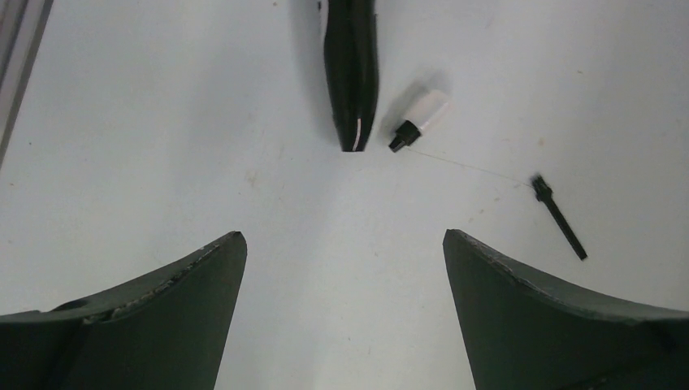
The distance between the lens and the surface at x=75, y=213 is two hundred fifty-seven millimetres.
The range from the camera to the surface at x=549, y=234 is two hundred eighty-four millimetres.
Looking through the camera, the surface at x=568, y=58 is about two hundred seventy-two millimetres away.
